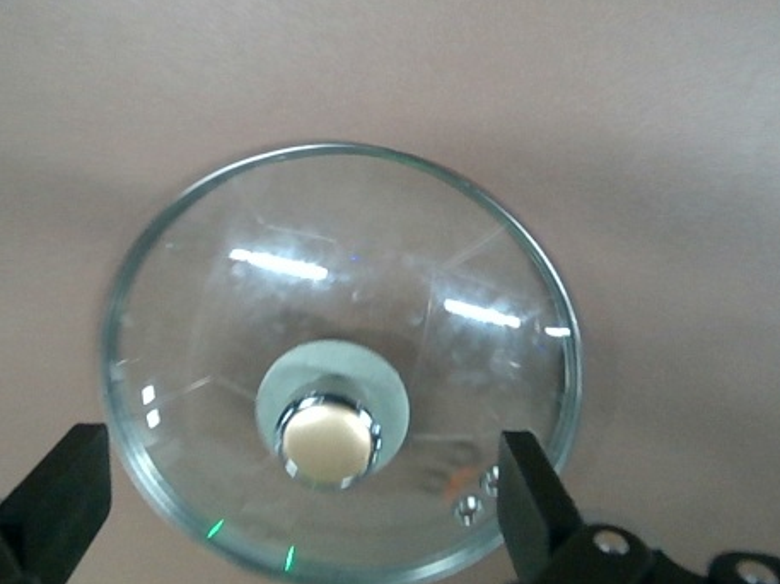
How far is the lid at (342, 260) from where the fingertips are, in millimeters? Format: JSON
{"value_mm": 160}
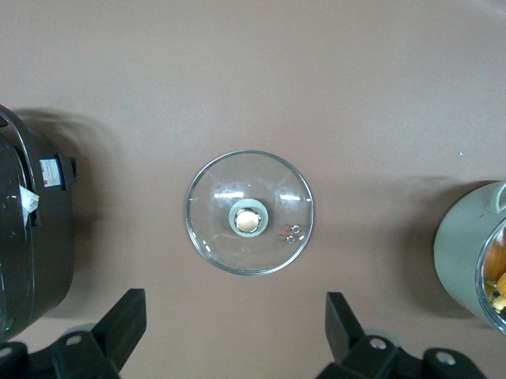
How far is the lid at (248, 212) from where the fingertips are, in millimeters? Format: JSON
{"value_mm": 359}
